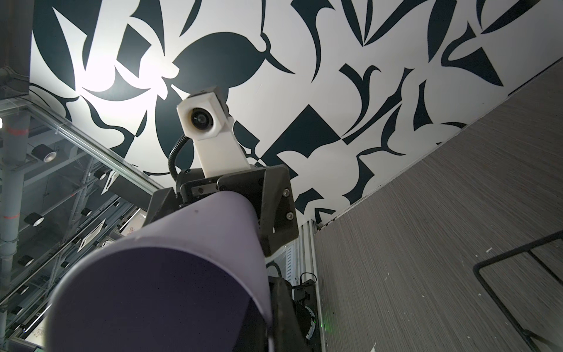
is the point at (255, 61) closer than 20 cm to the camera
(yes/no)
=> No.
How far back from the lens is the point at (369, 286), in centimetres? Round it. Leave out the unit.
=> 42
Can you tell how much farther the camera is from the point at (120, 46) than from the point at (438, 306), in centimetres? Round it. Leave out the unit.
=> 18
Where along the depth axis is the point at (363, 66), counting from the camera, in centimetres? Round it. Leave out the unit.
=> 47
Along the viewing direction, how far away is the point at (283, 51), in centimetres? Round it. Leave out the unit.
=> 47
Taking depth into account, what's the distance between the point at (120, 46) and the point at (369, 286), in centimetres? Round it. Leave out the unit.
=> 80
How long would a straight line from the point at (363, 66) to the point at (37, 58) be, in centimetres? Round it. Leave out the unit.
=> 86
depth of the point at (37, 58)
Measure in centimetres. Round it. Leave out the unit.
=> 53
